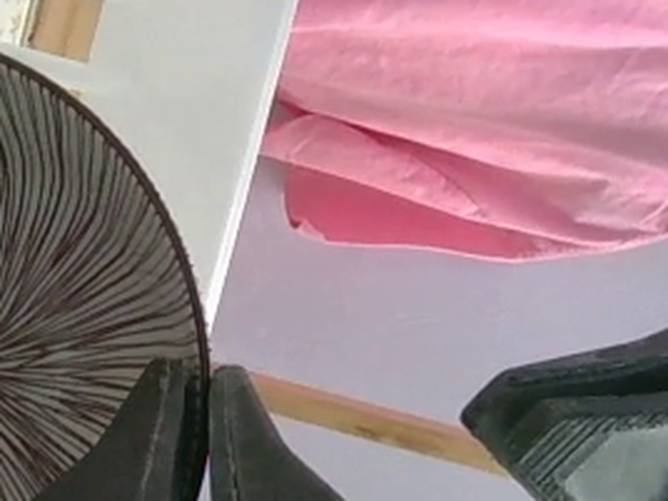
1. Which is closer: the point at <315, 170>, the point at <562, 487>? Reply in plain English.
The point at <562, 487> is closer.
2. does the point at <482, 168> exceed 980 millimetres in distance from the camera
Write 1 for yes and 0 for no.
0
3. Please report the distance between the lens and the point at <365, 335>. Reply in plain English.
Maybe 809 millimetres.
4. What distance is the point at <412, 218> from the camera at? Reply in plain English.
It's roughly 770 millimetres from the lens.
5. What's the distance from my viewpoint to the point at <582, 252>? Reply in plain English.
The depth is 766 millimetres.
